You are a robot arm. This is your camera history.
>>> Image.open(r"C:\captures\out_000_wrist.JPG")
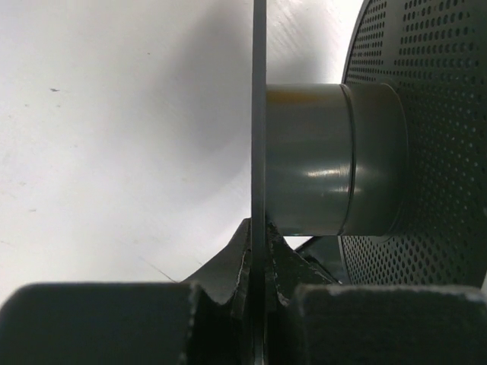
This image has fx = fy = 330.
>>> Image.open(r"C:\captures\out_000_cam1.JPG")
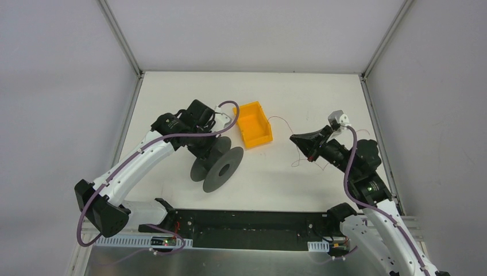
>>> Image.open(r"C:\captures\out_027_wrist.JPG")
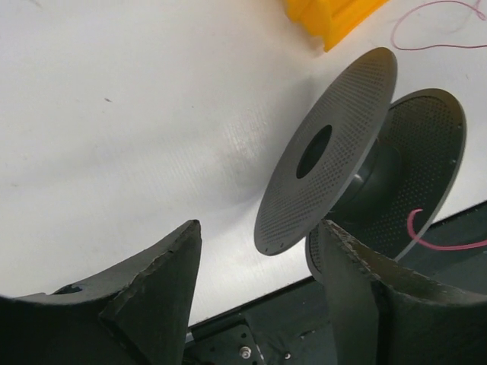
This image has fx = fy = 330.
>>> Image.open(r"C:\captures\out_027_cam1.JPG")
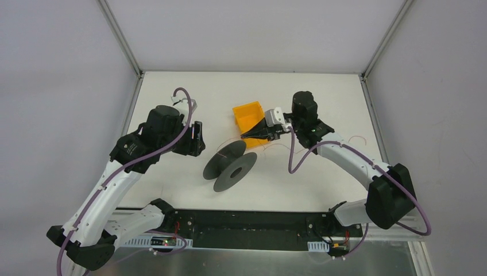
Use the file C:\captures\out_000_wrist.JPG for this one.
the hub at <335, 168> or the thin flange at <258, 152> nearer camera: the thin flange
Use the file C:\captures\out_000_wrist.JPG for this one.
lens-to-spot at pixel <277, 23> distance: 26.4 centimeters
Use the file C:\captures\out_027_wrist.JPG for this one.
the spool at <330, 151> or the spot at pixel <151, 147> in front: the spool at <330, 151>
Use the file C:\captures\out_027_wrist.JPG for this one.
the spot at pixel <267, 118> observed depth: 38.4 centimeters
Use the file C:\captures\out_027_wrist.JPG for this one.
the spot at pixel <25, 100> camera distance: 35.4 centimeters
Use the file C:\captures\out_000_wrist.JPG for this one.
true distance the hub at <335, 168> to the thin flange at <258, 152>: 5.1 centimeters
